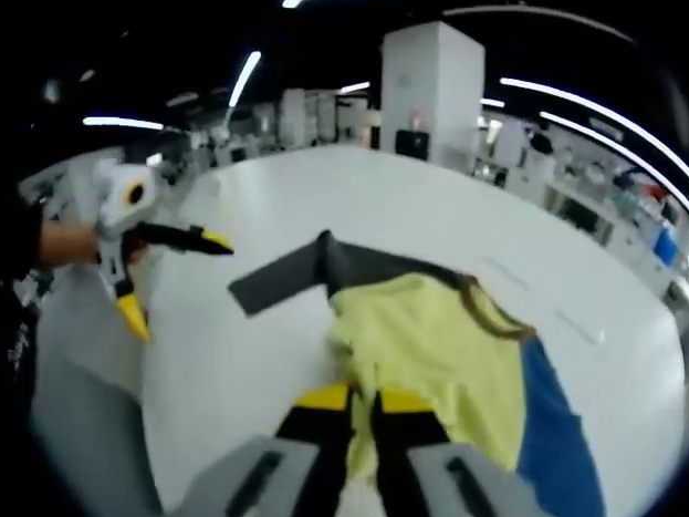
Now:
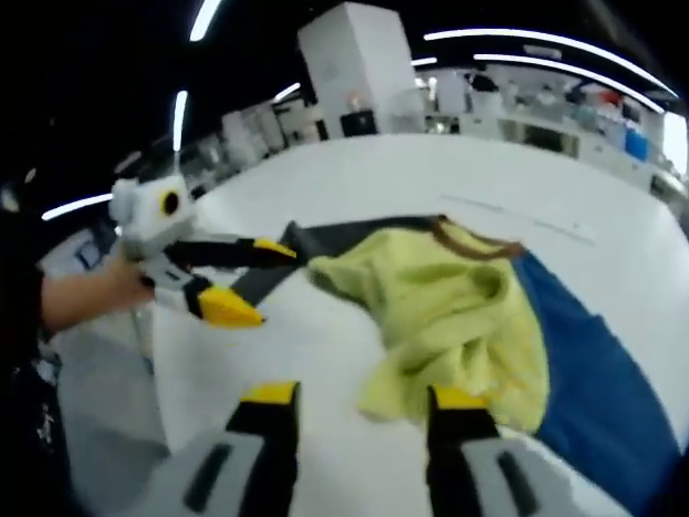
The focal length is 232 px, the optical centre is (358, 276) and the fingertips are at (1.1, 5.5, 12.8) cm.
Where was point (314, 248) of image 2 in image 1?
[340, 268]
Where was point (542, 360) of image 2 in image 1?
[518, 439]
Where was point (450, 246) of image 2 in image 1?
[472, 312]
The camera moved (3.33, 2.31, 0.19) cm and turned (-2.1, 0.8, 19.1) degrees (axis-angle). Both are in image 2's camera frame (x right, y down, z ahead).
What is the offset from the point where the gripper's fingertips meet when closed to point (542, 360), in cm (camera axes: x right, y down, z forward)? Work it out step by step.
Same point in image 1: (518, 439)
Lens distortion: too large to triangulate
Depth by eye ≈ 13.6 cm
Right of the camera ≈ 15.0 cm
Down from the camera ≈ 6.8 cm
From the fingertips = (right, down, depth) - fingertips = (15.0, 6.8, 13.6) - (1.1, 5.5, 12.8) = (13.9, 1.3, 0.8) cm
If I closed now, would that point be between the fingertips? no
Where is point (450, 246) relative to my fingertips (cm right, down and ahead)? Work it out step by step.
Same point in image 1: (472, 312)
Lens distortion: too large to triangulate
Depth by eye ≈ 27.1 cm
Right of the camera ≈ 11.5 cm
Down from the camera ≈ -3.8 cm
From the fingertips = (right, down, depth) - fingertips = (11.5, -3.8, 27.1) - (1.1, 5.5, 12.8) = (10.4, -9.3, 14.3) cm
If I closed now, would that point be between the fingertips? no
